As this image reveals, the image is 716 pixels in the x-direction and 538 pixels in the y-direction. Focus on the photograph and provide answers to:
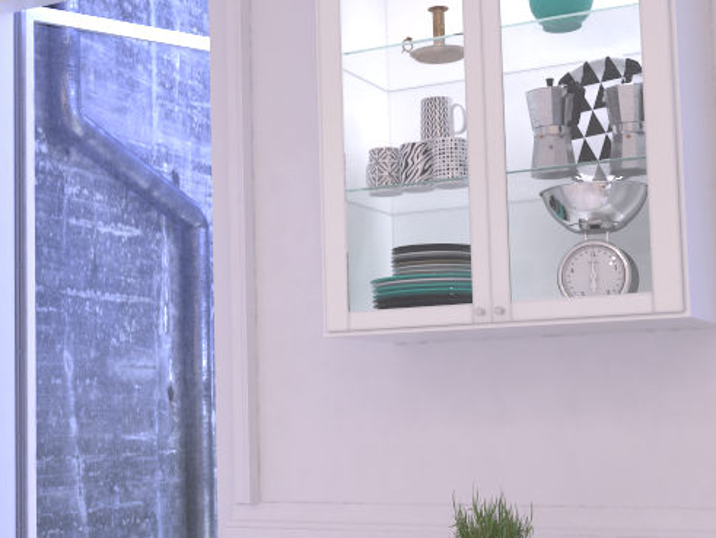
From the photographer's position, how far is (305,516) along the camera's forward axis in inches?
133

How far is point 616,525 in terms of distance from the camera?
3024 mm

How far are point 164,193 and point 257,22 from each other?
1125 mm

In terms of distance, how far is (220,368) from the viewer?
360 centimetres

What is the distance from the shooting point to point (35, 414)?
163 inches

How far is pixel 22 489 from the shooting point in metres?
4.08

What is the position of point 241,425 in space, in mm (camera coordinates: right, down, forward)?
(-316, 422, 3472)

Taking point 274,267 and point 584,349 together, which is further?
point 274,267

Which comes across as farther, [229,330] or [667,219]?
[229,330]

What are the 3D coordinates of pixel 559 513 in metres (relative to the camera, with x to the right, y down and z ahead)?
(0.48, 0.58, 3.09)

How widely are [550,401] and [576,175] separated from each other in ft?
2.11

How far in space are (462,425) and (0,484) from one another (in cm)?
159

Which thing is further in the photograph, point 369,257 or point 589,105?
point 369,257

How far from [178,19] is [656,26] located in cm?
309

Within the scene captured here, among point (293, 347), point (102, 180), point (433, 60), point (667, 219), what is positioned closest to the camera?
point (667, 219)

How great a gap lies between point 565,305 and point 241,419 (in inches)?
43.6

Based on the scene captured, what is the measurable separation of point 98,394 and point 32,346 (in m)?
0.30

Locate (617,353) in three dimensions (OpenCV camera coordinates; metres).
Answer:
(0.61, 0.20, 3.07)

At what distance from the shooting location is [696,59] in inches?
112

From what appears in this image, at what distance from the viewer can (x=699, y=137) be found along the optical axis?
2828 millimetres

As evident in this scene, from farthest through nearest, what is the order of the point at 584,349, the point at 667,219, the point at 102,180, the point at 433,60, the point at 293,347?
the point at 102,180
the point at 293,347
the point at 584,349
the point at 433,60
the point at 667,219

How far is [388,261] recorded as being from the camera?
2909mm

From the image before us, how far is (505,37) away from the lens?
283 centimetres
